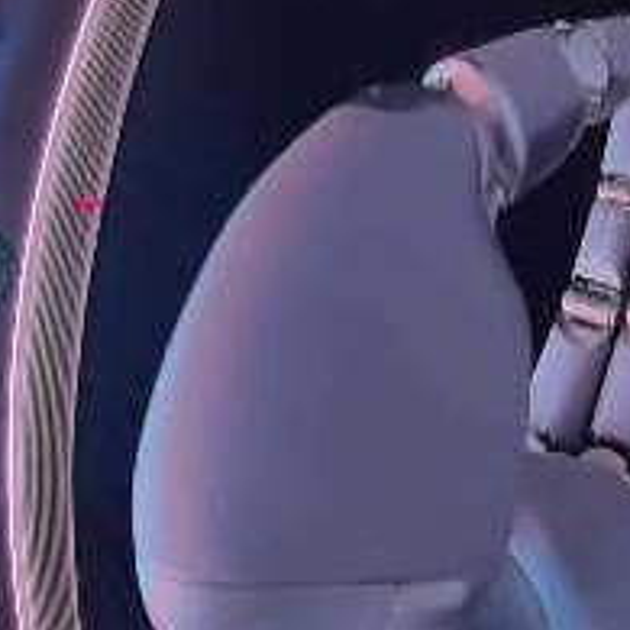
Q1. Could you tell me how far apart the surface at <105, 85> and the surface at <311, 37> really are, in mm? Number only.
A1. 862

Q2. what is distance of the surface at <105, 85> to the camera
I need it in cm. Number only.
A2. 135.3

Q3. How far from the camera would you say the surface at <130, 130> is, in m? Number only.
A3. 1.350

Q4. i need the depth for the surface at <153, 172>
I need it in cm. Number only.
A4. 121.6

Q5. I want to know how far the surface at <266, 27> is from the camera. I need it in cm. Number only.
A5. 95.9

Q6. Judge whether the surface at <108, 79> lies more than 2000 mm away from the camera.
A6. no

